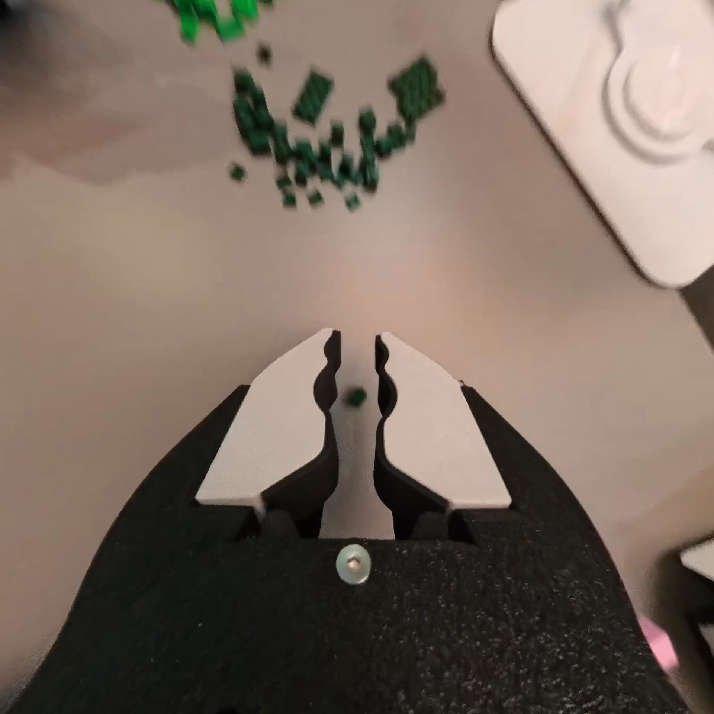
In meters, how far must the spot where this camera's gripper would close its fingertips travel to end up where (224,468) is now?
0.088

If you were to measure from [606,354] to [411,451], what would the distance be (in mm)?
203

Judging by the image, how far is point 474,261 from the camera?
0.640 ft

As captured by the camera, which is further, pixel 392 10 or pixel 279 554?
pixel 392 10

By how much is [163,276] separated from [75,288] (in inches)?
1.80

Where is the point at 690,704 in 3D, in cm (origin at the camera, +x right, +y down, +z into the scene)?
(21.1, 22.0, 19.0)

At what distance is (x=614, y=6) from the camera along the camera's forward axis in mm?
208

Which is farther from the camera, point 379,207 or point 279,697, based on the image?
point 379,207

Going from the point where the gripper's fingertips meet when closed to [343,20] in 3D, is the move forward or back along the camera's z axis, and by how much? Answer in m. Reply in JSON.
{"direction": "forward", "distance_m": 0.049}

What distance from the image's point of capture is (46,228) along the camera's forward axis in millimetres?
165

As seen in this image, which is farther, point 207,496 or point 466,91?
point 466,91

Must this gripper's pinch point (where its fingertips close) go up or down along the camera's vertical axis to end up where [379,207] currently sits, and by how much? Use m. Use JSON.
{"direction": "up", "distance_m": 0.085}

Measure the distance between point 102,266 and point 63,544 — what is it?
0.149m

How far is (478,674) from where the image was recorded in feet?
0.128

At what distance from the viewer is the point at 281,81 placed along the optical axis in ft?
0.609

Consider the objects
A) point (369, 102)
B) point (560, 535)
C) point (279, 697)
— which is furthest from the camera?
point (369, 102)

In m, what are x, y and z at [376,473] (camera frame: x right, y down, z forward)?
(0.005, 0.029, 0.075)

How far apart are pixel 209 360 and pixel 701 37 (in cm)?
41.0

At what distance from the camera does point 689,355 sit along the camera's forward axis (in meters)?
0.209

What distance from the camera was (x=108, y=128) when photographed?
0.172 meters

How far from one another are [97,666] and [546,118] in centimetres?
30.5

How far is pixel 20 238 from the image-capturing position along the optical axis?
16.3 centimetres

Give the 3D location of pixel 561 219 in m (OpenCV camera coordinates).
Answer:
(0.139, -0.094, 0.204)

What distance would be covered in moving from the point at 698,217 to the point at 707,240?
0.017 meters

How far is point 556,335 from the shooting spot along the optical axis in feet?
0.651

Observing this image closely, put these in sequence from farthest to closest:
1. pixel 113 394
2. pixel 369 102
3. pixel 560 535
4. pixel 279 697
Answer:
pixel 369 102 > pixel 113 394 > pixel 560 535 > pixel 279 697

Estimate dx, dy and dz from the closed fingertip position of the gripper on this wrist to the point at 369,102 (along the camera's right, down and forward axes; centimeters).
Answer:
(0.8, -15.3, 4.9)
